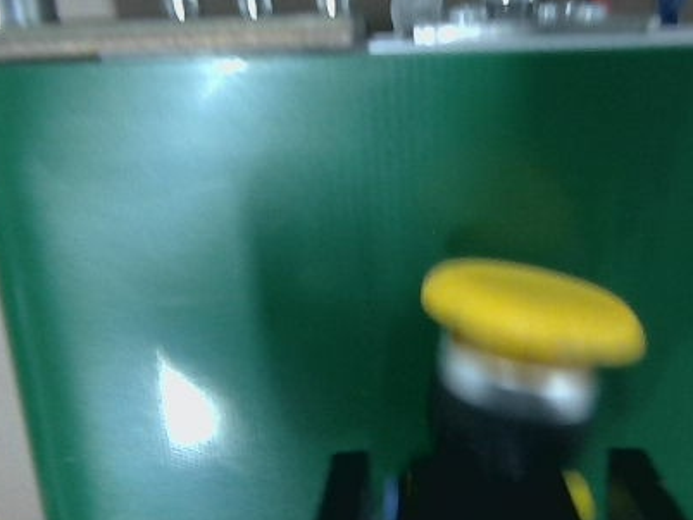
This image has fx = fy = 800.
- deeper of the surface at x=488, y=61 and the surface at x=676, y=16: The surface at x=676, y=16
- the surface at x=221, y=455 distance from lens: 0.178 m
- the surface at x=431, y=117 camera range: 0.149 m
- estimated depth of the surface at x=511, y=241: 0.158 m
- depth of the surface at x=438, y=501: 0.153 m
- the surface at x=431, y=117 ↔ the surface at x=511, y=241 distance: 0.030 m
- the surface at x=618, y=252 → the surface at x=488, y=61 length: 0.047 m
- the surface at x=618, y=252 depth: 0.157 m
